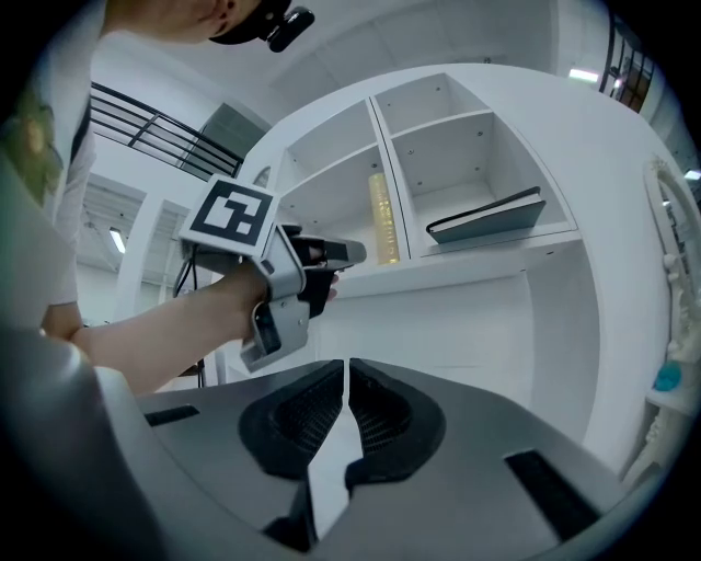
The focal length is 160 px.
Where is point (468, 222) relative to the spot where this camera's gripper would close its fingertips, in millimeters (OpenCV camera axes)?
(153, -121, 68)

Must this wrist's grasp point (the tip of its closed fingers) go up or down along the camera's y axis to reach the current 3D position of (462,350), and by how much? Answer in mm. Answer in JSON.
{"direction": "down", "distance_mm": 140}

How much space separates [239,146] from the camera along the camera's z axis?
7.277ft

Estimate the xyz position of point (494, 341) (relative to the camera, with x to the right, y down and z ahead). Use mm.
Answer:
(372, 165, 333)

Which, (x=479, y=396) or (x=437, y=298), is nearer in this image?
(x=479, y=396)

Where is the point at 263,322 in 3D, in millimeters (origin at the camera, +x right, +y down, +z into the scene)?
(-74, 38, 129)

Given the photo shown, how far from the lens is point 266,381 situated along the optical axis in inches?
2.79

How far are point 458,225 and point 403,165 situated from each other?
32.4cm

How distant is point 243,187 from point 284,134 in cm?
205.8

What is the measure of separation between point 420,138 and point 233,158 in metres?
3.028

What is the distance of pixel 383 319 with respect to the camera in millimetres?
496

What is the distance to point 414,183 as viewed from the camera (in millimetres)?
461

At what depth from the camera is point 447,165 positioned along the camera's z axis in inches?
15.02

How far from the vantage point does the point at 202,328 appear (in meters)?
0.107

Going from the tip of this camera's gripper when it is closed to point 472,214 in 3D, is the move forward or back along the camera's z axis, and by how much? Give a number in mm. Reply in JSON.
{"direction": "forward", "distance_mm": 60}

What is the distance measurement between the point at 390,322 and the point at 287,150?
2.669 feet

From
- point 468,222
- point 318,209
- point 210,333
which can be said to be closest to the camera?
point 210,333

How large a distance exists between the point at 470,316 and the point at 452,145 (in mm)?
446

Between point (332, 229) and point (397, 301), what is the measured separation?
394 mm

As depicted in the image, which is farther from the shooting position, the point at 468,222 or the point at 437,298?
the point at 437,298

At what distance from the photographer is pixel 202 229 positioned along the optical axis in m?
0.088

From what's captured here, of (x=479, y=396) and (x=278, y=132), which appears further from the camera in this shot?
(x=278, y=132)

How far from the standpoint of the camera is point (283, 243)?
122 millimetres

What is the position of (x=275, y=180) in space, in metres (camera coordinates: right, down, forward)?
(-0.280, -0.365, 0.538)

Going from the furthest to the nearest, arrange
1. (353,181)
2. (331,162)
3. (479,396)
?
(331,162)
(353,181)
(479,396)

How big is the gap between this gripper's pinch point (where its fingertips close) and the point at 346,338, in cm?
46.6

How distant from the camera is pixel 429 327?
0.426 metres
